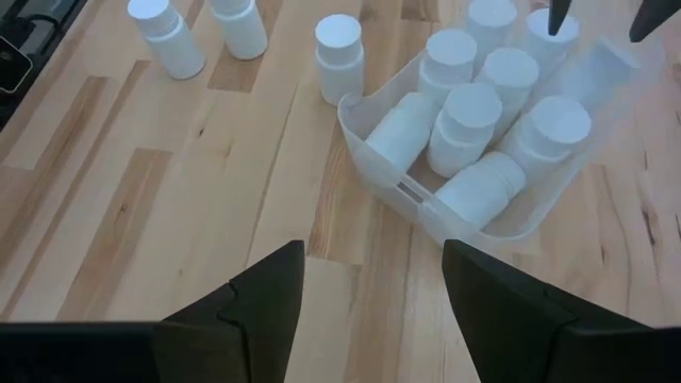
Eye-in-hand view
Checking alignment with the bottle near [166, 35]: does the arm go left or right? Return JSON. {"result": "left"}
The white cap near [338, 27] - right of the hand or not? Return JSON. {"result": false}
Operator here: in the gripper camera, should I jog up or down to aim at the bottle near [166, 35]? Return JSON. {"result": "up"}
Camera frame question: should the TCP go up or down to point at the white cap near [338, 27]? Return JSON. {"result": "up"}
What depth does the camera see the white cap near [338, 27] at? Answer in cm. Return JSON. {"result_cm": 26.5}
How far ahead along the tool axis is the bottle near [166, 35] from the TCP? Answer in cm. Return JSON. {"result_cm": 23.2}
